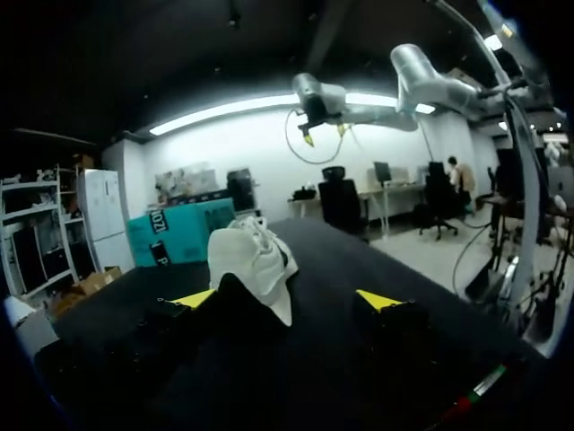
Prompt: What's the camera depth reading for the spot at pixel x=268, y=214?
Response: Looks like 3.21 m.

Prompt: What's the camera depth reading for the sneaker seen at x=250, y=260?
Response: Looks like 0.18 m.

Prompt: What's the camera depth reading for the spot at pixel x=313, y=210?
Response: Looks like 3.22 m.

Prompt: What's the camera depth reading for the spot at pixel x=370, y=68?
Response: Looks like 2.54 m.

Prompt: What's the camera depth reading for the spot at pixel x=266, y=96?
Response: Looks like 2.51 m.

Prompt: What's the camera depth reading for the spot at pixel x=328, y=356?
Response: Looks like 0.13 m.

